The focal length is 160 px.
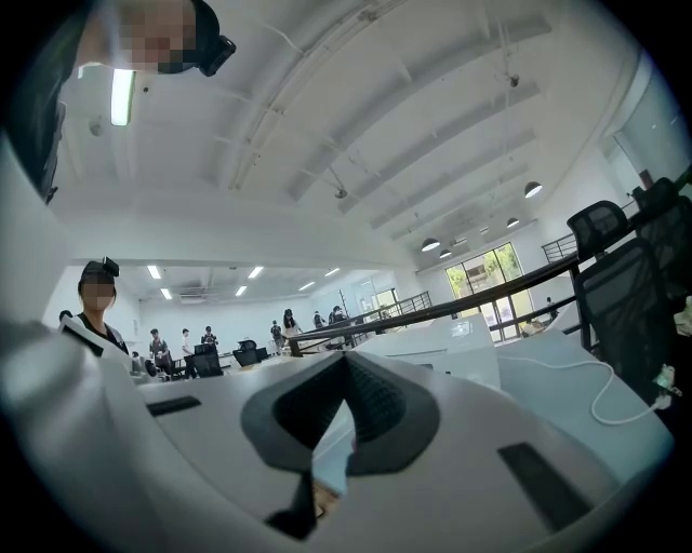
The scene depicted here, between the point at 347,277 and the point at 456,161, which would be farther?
the point at 347,277

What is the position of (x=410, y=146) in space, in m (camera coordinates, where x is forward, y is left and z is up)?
(2.610, -1.246, 2.510)

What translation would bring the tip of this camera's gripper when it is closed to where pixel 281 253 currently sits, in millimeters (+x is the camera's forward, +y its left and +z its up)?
(2566, 1103, 409)

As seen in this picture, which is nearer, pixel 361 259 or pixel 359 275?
pixel 361 259

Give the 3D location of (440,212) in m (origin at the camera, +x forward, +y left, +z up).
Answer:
(4.438, -2.871, 1.896)

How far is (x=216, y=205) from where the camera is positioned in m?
2.052

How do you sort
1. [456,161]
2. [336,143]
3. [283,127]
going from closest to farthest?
[283,127]
[336,143]
[456,161]

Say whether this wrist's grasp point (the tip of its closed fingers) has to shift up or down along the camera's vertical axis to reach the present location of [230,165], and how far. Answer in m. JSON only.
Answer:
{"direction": "up", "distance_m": 1.619}

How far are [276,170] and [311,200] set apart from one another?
1.101 meters

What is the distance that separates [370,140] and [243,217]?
251.6cm

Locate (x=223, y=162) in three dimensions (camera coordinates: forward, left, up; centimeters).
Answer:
(182.6, 185.6, 168.1)

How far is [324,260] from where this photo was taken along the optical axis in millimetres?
3308

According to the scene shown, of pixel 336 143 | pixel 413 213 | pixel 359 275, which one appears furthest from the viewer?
pixel 359 275

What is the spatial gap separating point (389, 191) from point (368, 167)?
0.955 meters

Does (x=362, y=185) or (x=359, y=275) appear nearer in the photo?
(x=362, y=185)

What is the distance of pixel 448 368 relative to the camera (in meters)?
0.284

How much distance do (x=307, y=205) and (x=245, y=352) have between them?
10.003 ft

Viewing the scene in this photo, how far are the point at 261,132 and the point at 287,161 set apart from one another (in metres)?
0.813

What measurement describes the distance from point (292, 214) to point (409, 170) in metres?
2.711

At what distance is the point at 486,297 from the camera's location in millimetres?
765

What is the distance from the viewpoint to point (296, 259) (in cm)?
284.9

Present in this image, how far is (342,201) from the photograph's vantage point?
149.11 inches

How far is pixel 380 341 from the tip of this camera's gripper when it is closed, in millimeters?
523

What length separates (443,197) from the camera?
3.959 metres

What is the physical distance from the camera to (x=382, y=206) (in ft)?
13.757

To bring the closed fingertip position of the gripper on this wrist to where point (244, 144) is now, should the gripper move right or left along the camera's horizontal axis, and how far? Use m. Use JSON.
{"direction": "left", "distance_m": 1.246}

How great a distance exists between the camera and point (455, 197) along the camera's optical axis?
4.009m
